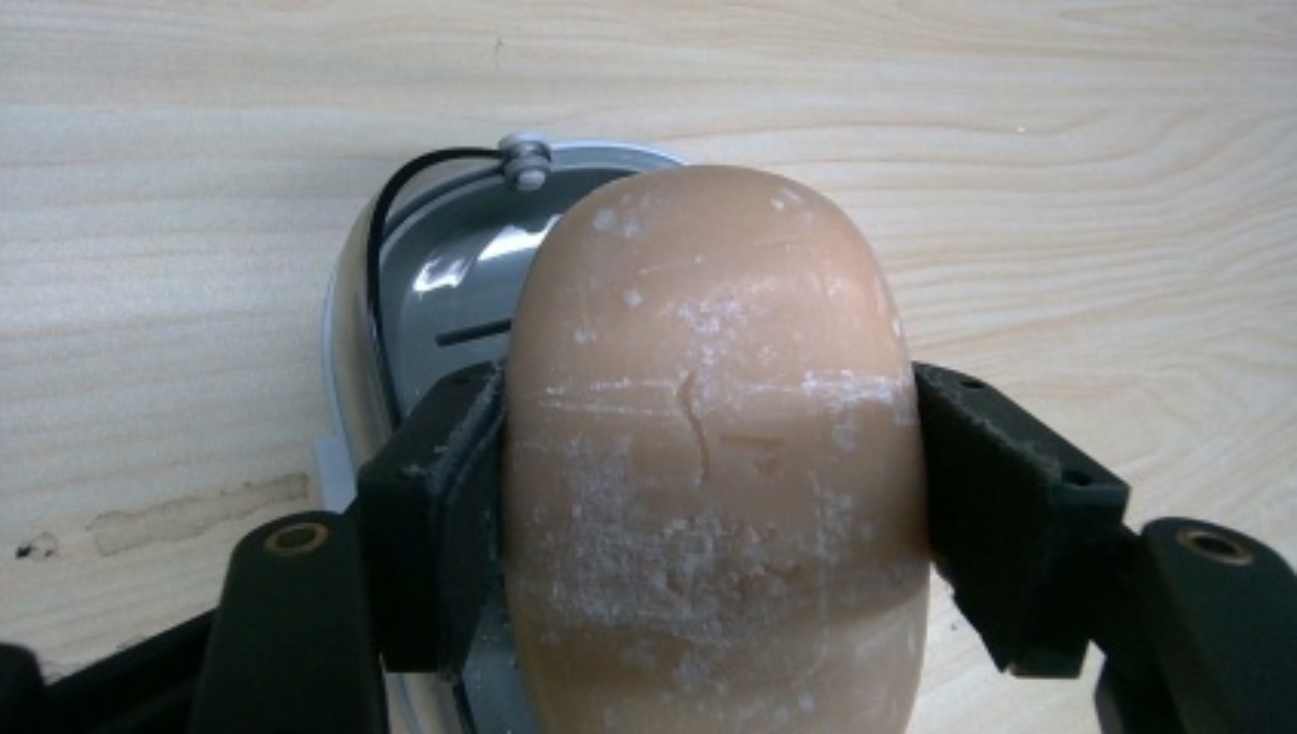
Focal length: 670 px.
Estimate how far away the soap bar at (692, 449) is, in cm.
8.3
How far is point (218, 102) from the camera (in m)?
0.15
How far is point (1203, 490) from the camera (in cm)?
26.8
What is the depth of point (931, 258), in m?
0.23
